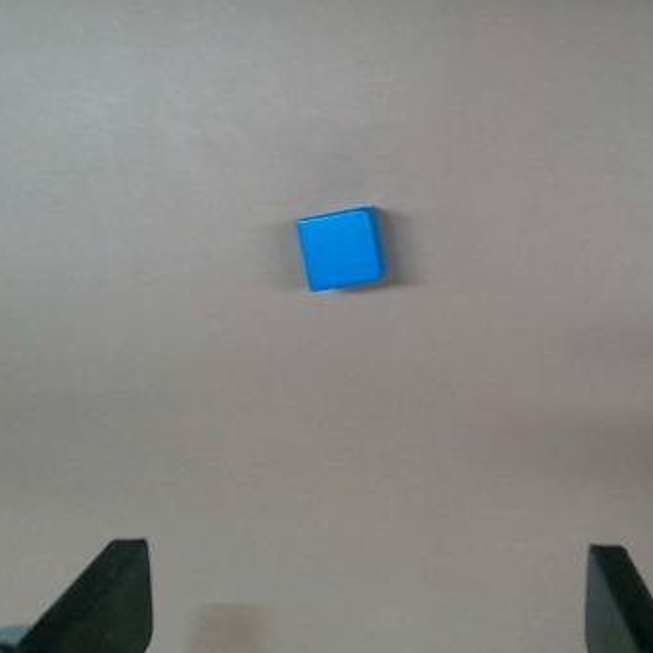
1. Does the small matte blue cube near [340, 242] lie left or right of the jaws?
left
2. According to the camera on the gripper, do we move up or down to point at the small matte blue cube near [340, 242]?
up
3. How much farther forward along the approach axis is the small matte blue cube near [340, 242] than the fingertips in inches? Leave out the unit.
13.5
